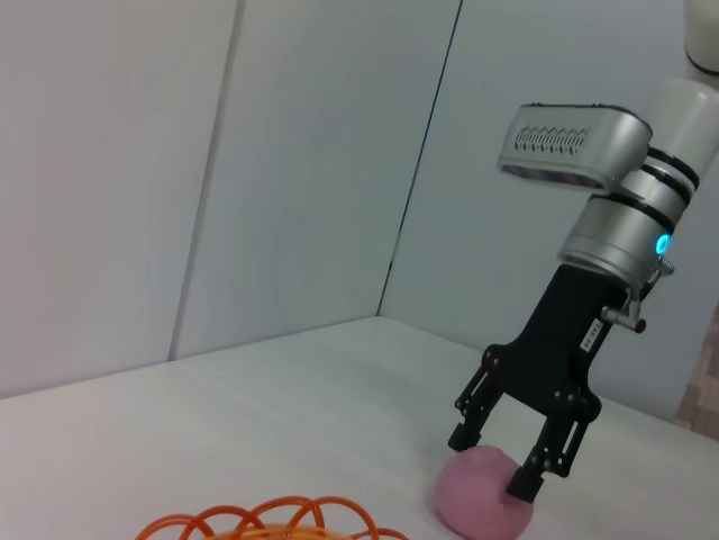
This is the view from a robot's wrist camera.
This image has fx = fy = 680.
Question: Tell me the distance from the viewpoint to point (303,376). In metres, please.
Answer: Approx. 0.646 metres.

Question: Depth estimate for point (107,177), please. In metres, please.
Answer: Approx. 0.483 metres.

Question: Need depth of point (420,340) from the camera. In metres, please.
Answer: Approx. 0.879 metres.

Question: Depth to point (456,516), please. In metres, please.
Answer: Approx. 0.432 metres.

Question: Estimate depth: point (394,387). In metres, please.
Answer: Approx. 0.677 metres.

